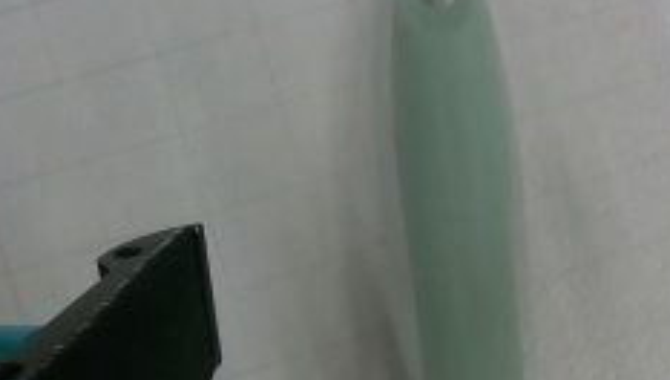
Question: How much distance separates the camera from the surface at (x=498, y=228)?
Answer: 14.1 cm

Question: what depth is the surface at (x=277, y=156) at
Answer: 15.3 cm

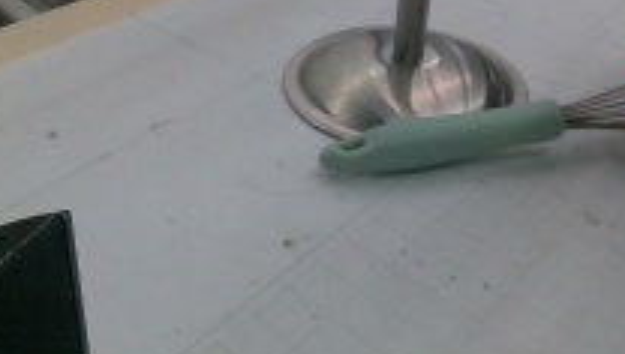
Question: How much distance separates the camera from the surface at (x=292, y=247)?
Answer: 30.1 cm

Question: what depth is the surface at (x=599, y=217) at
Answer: 32.4 cm

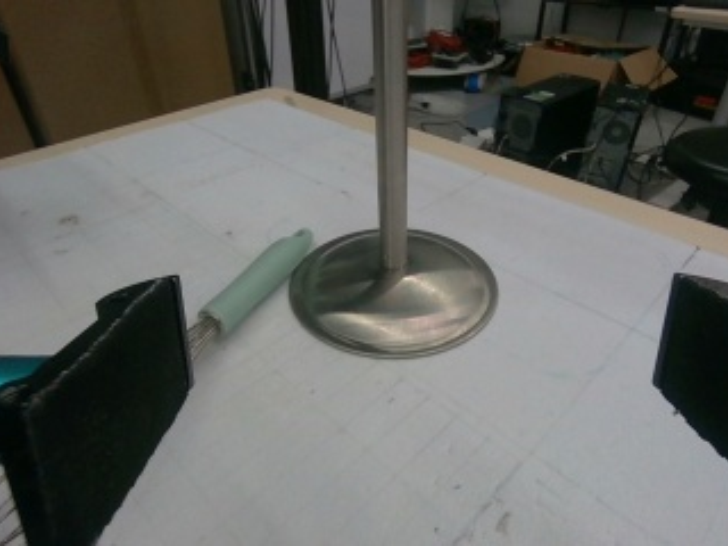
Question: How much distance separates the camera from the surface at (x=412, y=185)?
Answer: 47.8 cm

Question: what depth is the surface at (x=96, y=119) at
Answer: 179.9 cm

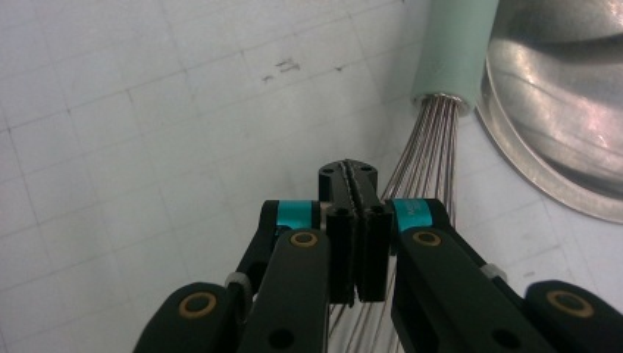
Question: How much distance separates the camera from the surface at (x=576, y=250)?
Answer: 12.6 cm

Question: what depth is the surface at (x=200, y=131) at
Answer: 12.3 cm

